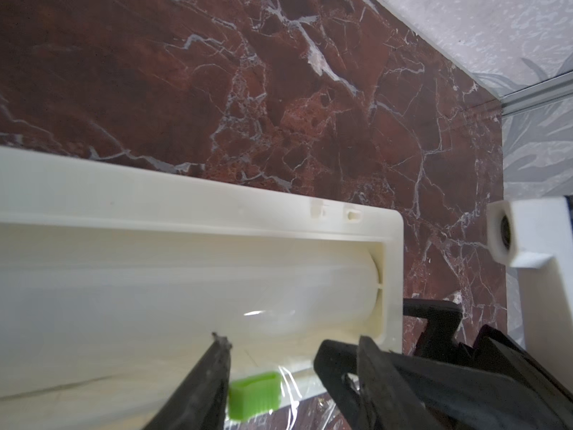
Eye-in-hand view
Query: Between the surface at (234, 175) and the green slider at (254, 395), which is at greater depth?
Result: surface at (234, 175)
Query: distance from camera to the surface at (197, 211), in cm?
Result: 9.7
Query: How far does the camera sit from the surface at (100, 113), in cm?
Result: 14.3
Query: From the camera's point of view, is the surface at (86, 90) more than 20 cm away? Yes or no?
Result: No.
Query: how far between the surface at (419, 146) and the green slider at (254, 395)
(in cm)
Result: 31.5
